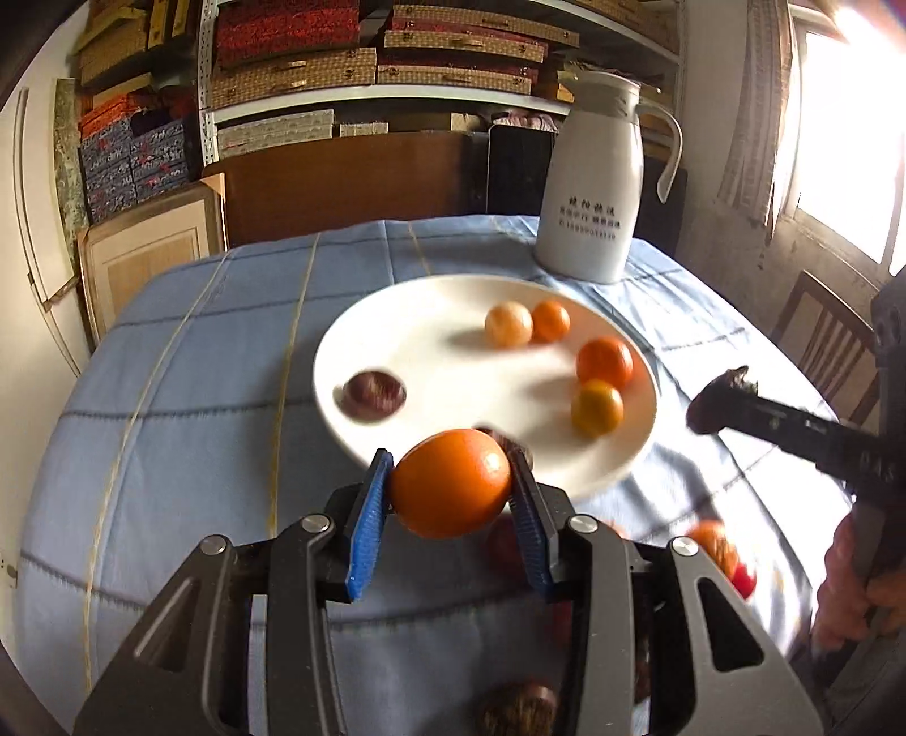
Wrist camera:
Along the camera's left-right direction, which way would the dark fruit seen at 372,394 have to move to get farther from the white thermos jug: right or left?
Left

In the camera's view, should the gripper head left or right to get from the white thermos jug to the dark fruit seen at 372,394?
Left

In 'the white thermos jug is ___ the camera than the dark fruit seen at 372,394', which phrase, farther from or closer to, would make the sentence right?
Farther from

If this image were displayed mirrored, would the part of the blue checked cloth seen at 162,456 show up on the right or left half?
Right

